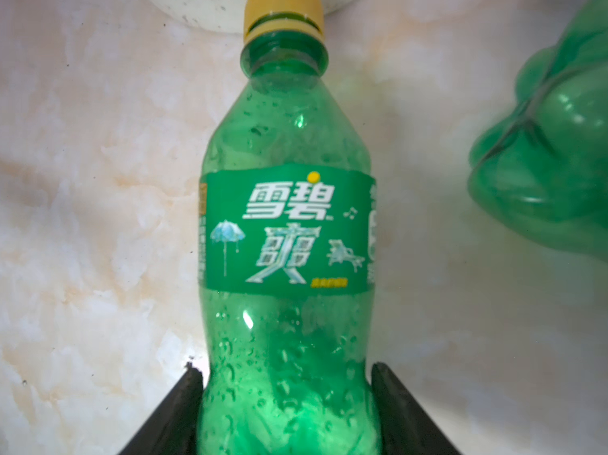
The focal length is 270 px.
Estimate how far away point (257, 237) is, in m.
0.069
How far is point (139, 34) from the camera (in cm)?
15.9
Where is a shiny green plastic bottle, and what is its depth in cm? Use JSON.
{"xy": [578, 166], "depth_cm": 6.4}
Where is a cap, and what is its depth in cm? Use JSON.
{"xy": [272, 14], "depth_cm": 8.9}
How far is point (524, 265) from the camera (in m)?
0.105
